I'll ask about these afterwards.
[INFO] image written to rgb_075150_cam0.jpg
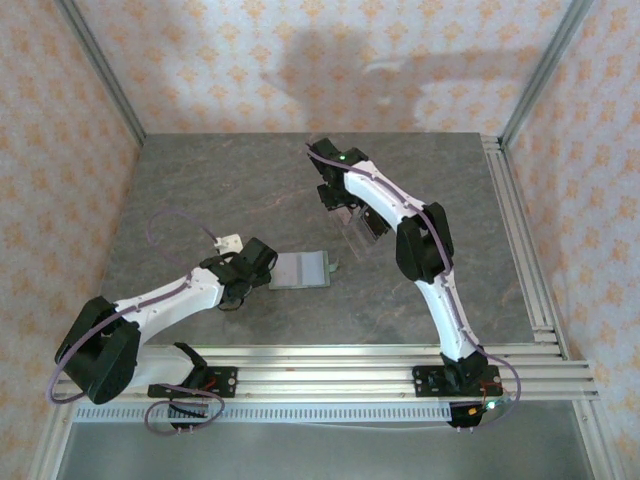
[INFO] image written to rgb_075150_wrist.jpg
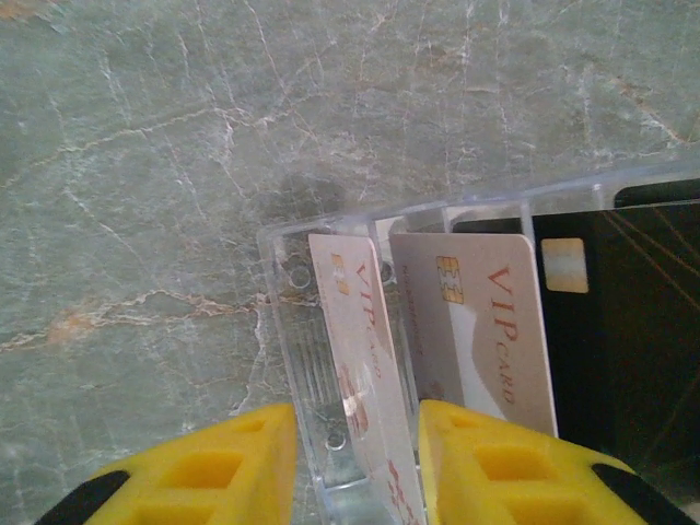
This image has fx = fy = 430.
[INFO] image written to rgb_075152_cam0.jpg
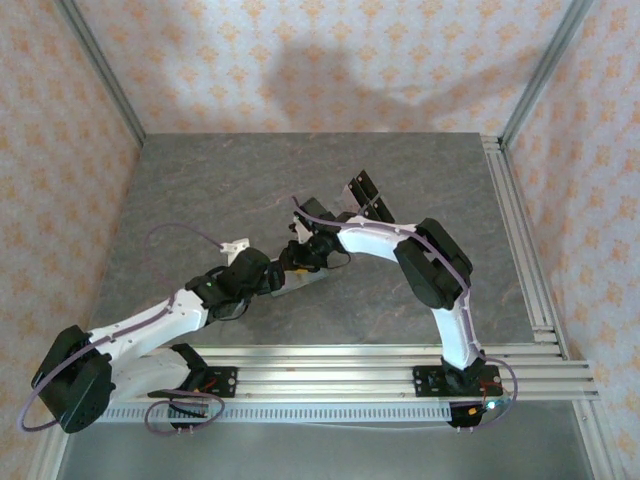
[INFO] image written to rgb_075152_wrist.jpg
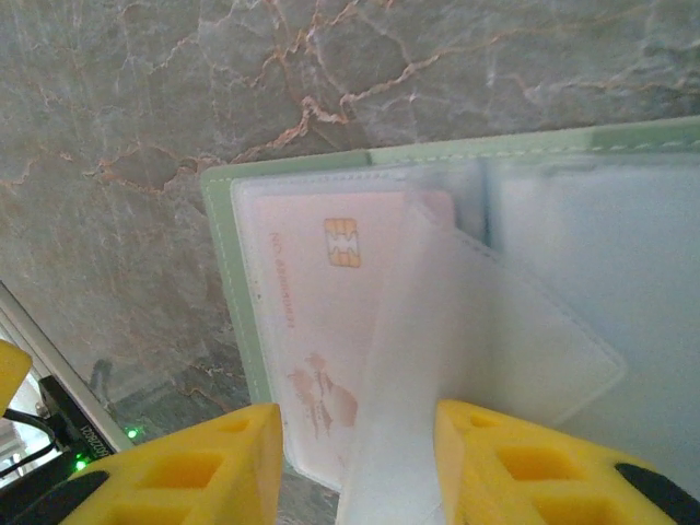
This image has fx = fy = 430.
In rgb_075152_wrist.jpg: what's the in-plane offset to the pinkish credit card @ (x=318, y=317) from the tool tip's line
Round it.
Just 1 centimetre to the left and 1 centimetre up.
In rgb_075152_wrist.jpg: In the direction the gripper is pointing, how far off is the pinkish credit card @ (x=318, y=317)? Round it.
3 centimetres from the fingertips.
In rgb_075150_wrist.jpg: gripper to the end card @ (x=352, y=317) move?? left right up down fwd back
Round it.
0 centimetres to the left, 1 centimetre up and 3 centimetres forward from the fingertips.
